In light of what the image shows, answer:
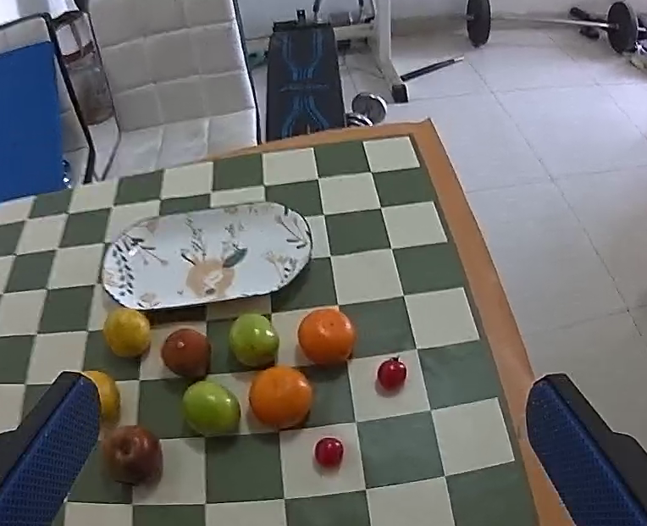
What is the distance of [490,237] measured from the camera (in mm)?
1624

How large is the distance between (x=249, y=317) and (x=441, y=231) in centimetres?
28.5

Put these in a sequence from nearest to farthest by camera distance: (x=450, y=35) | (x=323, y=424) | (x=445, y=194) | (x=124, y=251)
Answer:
(x=323, y=424) → (x=124, y=251) → (x=445, y=194) → (x=450, y=35)

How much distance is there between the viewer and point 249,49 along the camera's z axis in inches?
92.92

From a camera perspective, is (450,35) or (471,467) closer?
(471,467)

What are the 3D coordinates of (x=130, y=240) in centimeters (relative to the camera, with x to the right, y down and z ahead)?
(-26.6, -2.9, 68.9)

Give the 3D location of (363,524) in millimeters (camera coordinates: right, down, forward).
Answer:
(40, 255, 463)

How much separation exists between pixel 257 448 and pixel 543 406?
45.6 centimetres

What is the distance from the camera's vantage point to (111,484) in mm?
494

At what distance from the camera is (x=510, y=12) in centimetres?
249.8

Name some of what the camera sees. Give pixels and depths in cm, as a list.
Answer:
- plate [207,263]: 67.0 cm
- fruits [282,395]: 51.6 cm

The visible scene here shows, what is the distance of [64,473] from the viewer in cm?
9.7

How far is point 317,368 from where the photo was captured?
57.5 cm

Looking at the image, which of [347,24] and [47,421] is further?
[347,24]

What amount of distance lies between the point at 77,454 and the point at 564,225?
1773 mm

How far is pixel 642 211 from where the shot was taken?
5.422 ft

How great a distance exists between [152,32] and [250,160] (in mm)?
697

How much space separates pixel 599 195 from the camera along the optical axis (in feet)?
5.629
